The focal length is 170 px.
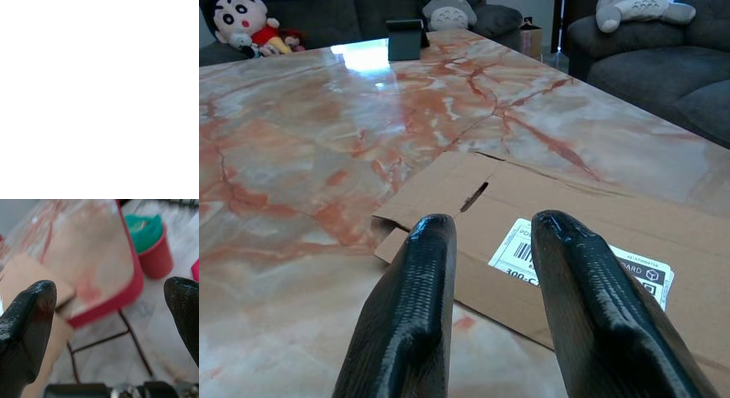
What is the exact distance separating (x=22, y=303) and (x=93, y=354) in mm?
850

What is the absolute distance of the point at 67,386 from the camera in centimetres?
5.3

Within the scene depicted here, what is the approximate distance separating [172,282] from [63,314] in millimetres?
105

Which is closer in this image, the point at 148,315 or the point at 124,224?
the point at 124,224

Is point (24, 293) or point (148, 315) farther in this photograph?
point (148, 315)

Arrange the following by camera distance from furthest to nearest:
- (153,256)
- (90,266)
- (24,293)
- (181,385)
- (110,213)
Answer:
(153,256) > (110,213) > (90,266) > (24,293) > (181,385)

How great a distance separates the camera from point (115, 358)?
812 mm

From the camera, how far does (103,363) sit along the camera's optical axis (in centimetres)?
82.9

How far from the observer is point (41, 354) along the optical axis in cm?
7.3

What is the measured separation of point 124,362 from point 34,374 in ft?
2.563

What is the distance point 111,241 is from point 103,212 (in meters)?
0.089

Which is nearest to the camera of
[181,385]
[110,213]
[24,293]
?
[181,385]

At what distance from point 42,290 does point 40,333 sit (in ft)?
0.063

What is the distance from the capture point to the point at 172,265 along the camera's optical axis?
846 mm

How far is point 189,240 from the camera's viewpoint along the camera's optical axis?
0.897 metres

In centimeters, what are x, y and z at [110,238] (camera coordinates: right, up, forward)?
(1.2, 6.9, 19.2)

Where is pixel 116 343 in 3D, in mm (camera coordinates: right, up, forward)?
(81, -223, 837)

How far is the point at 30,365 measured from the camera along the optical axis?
0.211ft

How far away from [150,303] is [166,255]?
0.242 metres

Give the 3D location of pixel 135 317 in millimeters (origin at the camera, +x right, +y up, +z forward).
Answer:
(181, -95, 852)

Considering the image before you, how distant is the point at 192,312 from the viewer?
0.071m

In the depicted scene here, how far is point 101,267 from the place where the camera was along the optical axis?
0.560 ft

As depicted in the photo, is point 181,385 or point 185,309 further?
point 185,309
